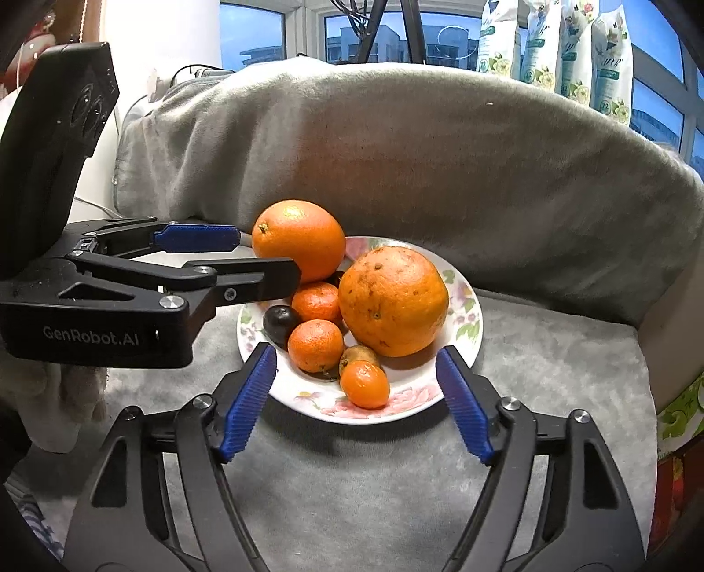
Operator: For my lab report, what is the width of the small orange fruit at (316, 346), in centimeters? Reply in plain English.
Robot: To fit around the small orange fruit at (316, 346), the fingers should spread 3.6 cm.
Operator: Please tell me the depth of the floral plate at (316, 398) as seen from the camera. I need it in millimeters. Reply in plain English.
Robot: The camera is separated from the floral plate at (316, 398) by 145 mm.
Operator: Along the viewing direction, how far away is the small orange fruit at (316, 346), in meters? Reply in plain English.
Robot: The z-distance from the camera to the small orange fruit at (316, 346) is 0.162 m.
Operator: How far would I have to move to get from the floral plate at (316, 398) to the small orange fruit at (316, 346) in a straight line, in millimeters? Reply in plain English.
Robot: The vector from the floral plate at (316, 398) to the small orange fruit at (316, 346) has a length of 32 mm.
